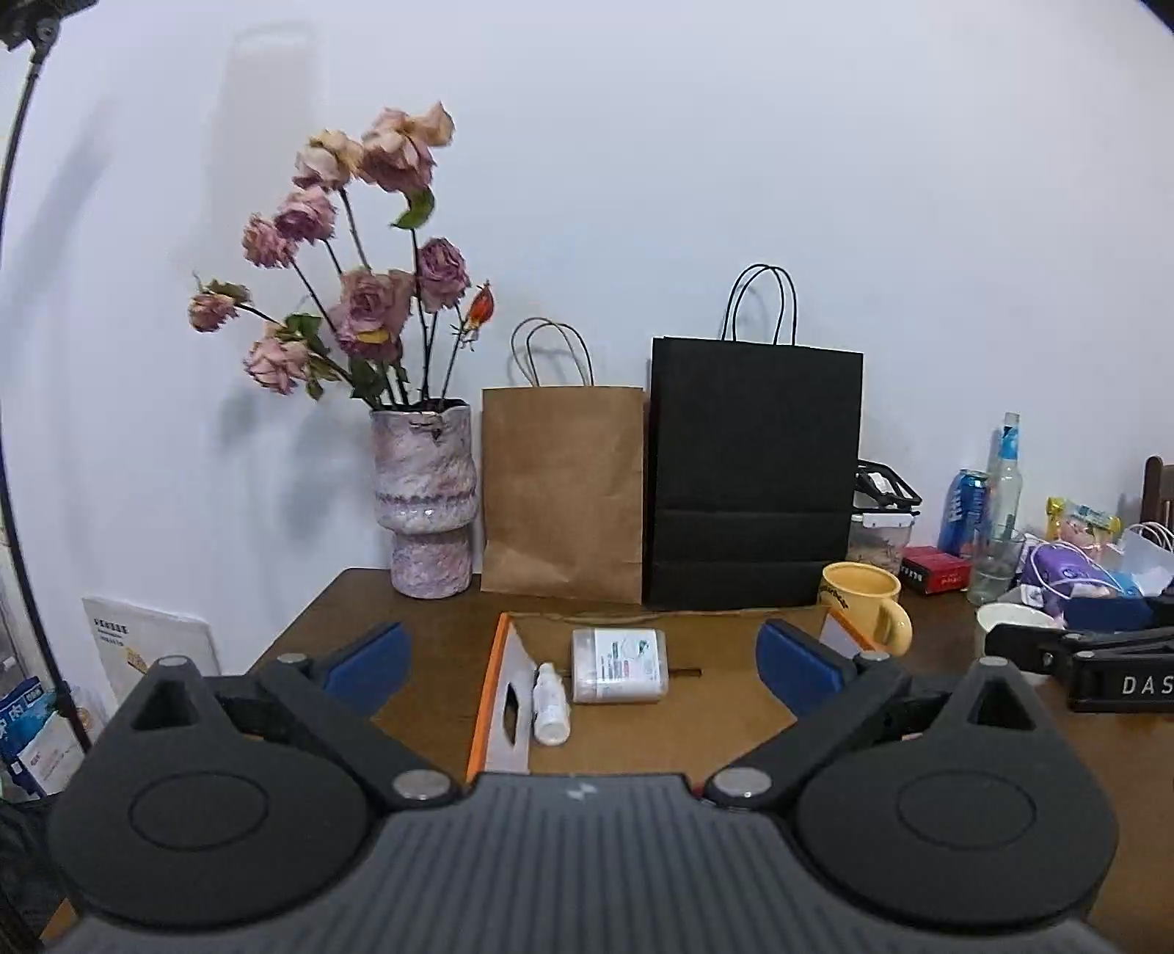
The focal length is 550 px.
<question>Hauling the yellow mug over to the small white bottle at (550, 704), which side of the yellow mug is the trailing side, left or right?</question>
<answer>right</answer>
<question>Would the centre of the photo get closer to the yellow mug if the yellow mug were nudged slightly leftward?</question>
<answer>yes</answer>
